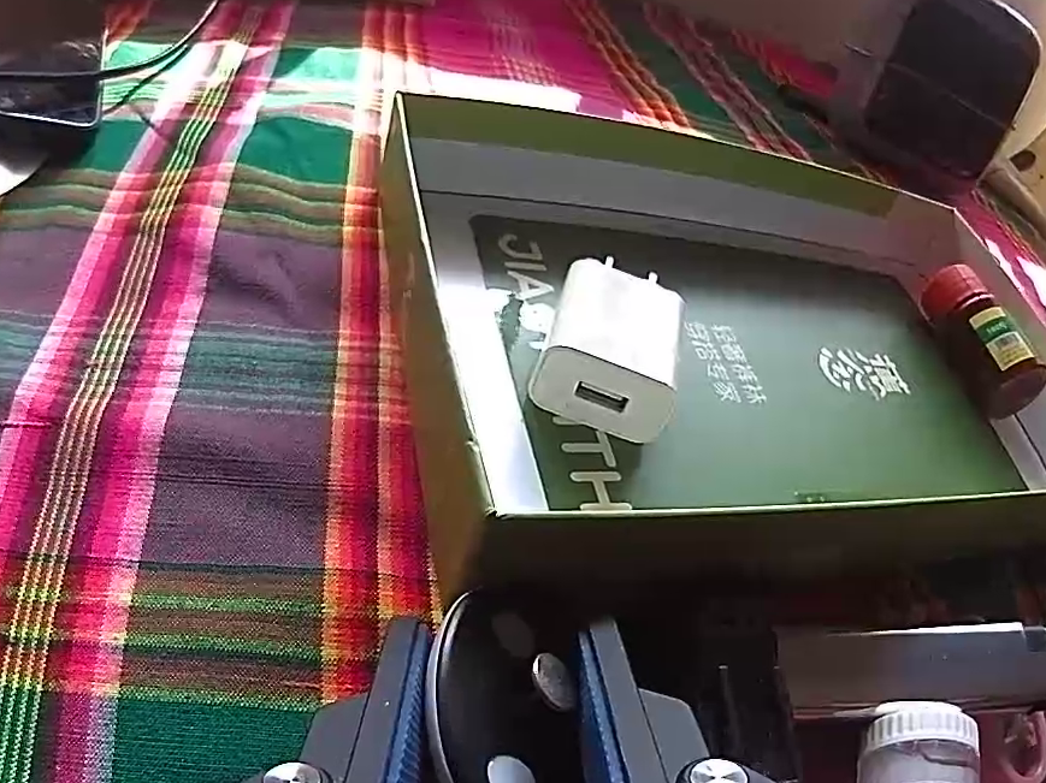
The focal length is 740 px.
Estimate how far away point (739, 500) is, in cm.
17.7
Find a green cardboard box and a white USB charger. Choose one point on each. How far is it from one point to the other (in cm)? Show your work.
Green cardboard box: at (749, 534), depth ≈ 13.4 cm
White USB charger: at (610, 354), depth ≈ 16.6 cm
Gap in the image plane ≈ 4.4 cm
Depth gap = 16.6 - 13.4 = 3.2 cm
Total distance = √(gap in the image plane² + depth gap²) = √(4.4² + 3.2²) = 5.4 cm
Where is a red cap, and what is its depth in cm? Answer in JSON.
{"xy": [955, 292], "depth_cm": 24.2}
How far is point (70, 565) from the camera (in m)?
0.127
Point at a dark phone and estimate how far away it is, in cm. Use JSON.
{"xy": [9, 54], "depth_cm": 20.5}
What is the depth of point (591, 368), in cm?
16.6
